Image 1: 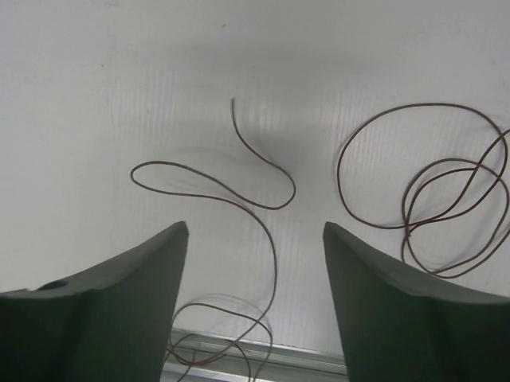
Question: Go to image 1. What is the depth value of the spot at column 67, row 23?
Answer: around 23.4 centimeters

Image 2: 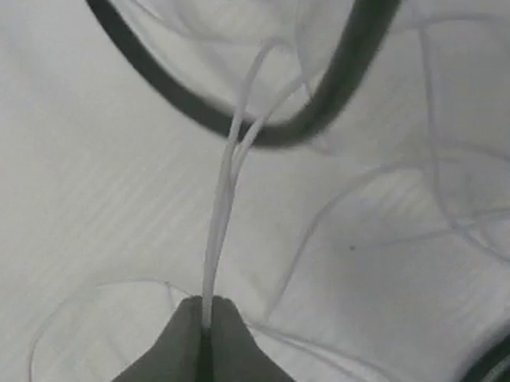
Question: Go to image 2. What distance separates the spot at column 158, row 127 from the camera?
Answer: around 22.8 centimeters

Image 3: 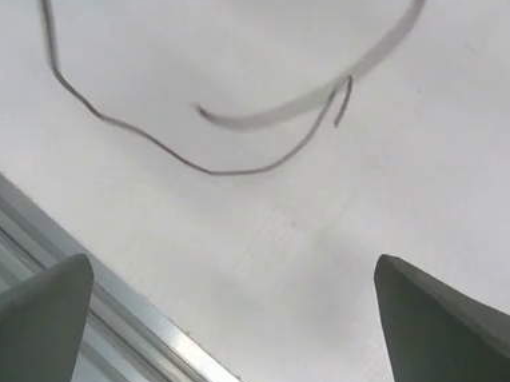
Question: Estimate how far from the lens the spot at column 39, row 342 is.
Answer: around 11.0 centimeters

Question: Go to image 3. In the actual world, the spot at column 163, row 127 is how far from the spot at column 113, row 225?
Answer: around 8.0 centimeters

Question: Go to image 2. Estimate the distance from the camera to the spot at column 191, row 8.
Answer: around 22.5 centimeters

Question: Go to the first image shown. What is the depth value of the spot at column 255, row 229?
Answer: around 25.8 centimeters

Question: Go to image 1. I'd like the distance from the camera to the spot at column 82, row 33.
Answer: around 23.4 centimeters

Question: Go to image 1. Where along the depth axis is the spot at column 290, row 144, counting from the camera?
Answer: around 23.7 centimeters

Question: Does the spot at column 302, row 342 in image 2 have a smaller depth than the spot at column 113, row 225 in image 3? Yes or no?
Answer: yes

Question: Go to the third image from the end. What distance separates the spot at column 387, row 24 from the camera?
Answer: around 21.1 centimeters

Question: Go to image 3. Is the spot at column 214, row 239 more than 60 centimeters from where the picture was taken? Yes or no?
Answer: no

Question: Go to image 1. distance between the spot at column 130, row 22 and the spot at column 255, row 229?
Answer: around 18.5 centimeters

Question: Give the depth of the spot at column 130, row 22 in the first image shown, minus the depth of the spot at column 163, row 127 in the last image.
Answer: -14.8 centimeters

